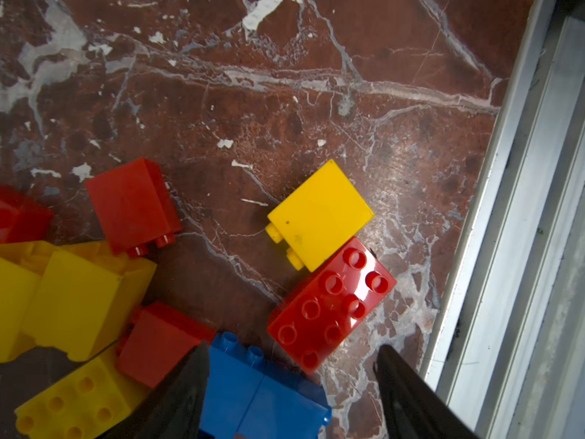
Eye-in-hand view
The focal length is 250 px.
**Question:** In terms of depth, which comes first from the camera: the point at (128, 172) or the point at (426, 153)?
**Answer:** the point at (128, 172)

**Question:** Of the point at (286, 309) and the point at (510, 43), which has the smaller depth?
**Answer:** the point at (286, 309)

**Question:** Estimate the distance between the camera and the point at (54, 390). Measure in cm.
**Answer:** 12.1 cm

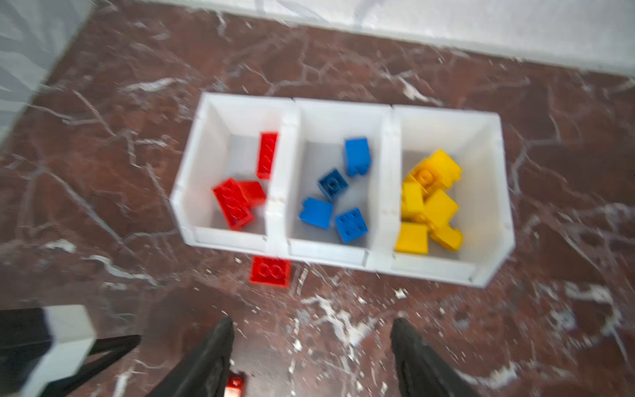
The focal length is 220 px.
**Question:** In terms of depth, which comes first from the camera: the point at (447, 82) or the point at (469, 242)?
**Answer:** the point at (469, 242)

**Question:** Of the point at (156, 112) and the point at (490, 173), which has the smaller depth?
**Answer:** the point at (490, 173)

**Question:** Estimate the distance between the camera and the point at (437, 288). Measure in cm.
**Answer:** 28.3 cm

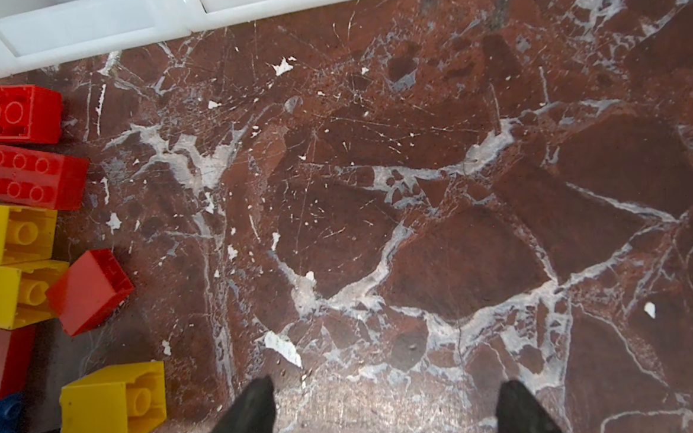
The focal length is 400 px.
**Question:** In terms of depth, which comes first from the camera: the point at (491, 54) or the point at (160, 43)?
**Answer:** the point at (491, 54)

**Question:** Estimate the distance between the camera and the point at (491, 65). Measure in cm.
**Answer:** 21.8 cm

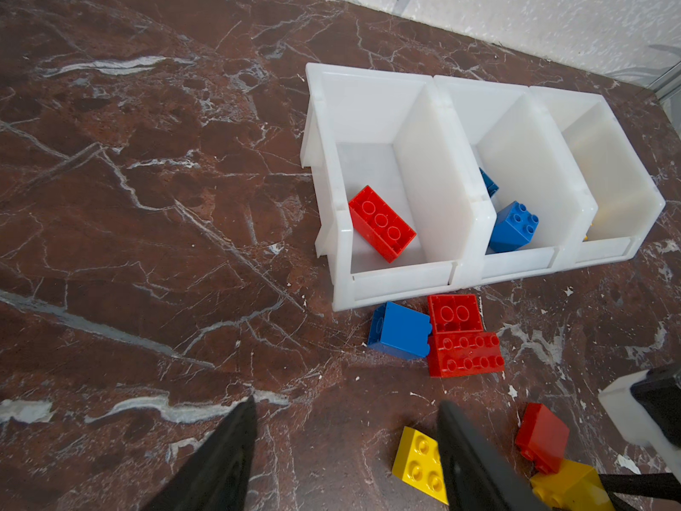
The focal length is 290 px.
**Question:** Estimate the distance between the camera and the point at (427, 260). Measure in cm.
**Answer:** 28.6 cm

